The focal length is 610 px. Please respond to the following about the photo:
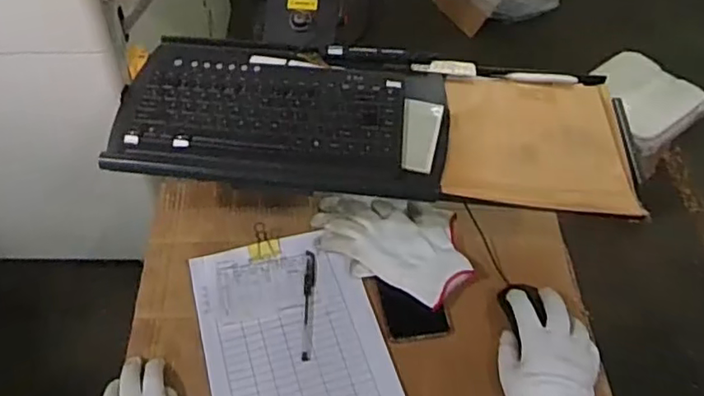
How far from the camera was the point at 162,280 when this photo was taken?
2.634 ft

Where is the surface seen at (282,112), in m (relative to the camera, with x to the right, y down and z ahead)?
(-0.081, -0.099, 0.698)

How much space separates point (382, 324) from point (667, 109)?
43.19 inches

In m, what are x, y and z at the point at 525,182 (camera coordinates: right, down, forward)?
(0.185, -0.018, 0.680)

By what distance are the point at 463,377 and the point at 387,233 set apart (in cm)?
19.4

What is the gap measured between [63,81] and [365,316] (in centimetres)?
89.1

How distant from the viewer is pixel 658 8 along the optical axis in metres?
1.986

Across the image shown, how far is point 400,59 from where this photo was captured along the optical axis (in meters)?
0.786

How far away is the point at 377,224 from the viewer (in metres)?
0.813

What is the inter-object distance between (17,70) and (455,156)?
957mm

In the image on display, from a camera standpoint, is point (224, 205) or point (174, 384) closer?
point (174, 384)

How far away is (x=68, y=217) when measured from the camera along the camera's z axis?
1367mm

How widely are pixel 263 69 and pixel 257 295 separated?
28.6 cm

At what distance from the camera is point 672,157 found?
1.796 m

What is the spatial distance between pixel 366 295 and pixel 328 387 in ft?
0.403

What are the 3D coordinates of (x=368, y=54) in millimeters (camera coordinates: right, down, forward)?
(20, -184, 781)

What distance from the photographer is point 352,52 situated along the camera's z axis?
776 mm

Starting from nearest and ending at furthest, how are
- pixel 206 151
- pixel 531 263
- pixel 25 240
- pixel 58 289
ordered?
pixel 206 151, pixel 531 263, pixel 25 240, pixel 58 289

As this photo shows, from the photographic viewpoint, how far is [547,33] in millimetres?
2085

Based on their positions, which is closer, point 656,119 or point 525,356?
point 525,356

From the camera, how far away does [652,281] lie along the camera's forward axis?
1616mm

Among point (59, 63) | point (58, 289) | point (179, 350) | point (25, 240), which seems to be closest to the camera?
point (179, 350)

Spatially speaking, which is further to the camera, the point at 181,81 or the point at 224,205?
the point at 224,205
